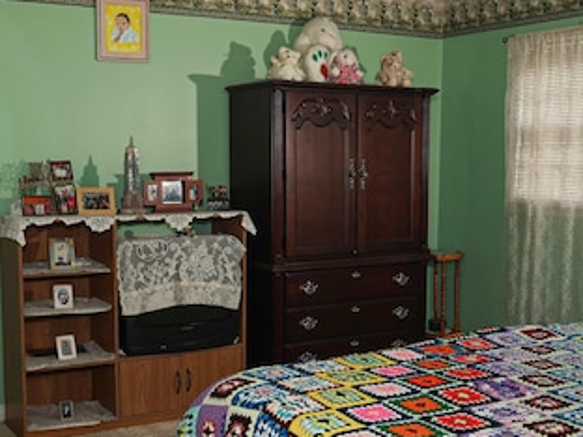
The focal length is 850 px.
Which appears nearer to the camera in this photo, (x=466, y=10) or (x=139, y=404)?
(x=139, y=404)

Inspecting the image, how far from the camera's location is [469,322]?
5726mm

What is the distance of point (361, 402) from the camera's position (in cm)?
245

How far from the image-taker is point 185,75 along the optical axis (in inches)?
192

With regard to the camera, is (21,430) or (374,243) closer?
(21,430)

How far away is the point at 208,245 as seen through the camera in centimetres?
449

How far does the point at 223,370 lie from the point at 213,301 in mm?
399

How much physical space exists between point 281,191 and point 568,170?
1.64 m

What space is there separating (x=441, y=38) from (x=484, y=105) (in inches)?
24.5

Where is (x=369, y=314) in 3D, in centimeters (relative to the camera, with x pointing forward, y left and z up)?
(504, -46, -57)

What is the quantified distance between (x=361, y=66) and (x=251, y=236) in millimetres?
1390

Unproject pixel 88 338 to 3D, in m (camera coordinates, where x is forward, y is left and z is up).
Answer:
(4.59, 1.10, -0.66)

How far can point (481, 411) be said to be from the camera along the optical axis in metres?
2.39

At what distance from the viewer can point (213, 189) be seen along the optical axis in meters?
4.81

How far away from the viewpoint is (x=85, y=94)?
15.0ft

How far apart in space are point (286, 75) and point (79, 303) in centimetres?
168

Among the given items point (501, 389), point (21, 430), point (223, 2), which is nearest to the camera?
point (501, 389)

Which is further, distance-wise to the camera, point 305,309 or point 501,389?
point 305,309

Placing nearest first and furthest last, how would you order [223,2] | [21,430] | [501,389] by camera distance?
[501,389], [21,430], [223,2]

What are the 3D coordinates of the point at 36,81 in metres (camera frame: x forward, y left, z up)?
(4.45, 1.33, 0.71)

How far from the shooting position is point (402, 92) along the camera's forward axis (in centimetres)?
509

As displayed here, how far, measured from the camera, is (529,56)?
5.08 metres

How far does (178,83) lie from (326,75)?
840 mm
